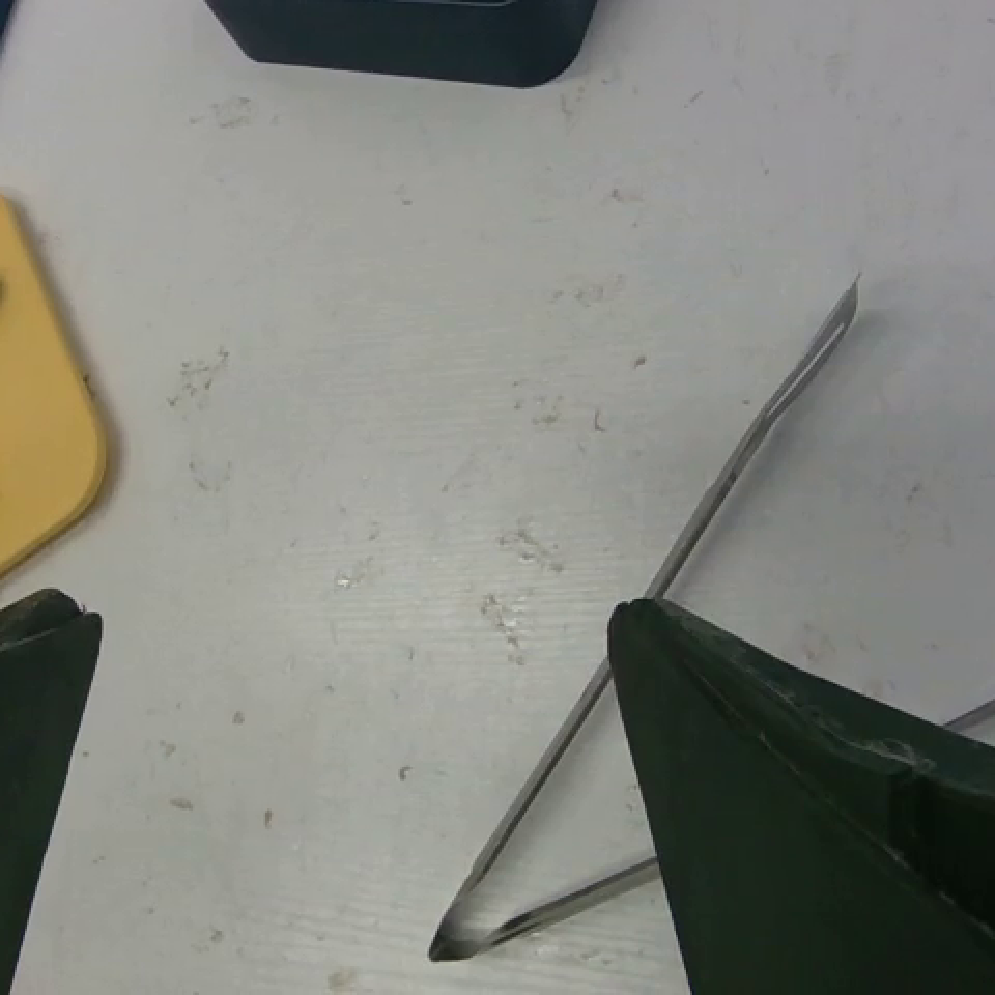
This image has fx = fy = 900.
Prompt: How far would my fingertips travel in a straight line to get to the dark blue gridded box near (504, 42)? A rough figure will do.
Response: roughly 12 inches

